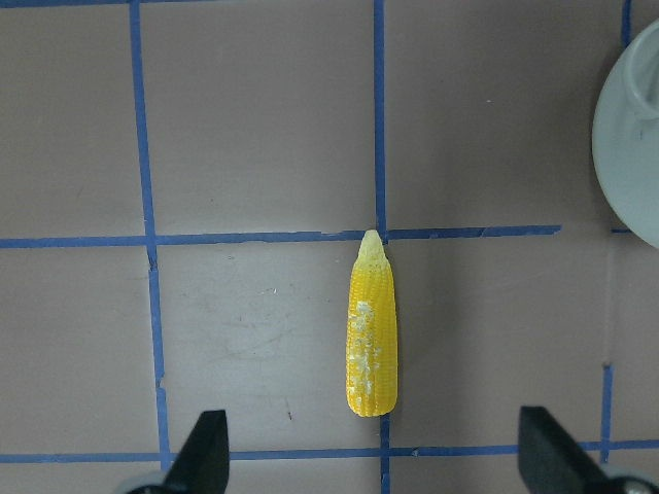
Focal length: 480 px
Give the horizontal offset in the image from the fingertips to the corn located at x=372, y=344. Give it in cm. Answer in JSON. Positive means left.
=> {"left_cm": -2.7}
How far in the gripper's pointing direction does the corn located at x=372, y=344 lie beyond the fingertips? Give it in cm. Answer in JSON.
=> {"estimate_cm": 30.8}
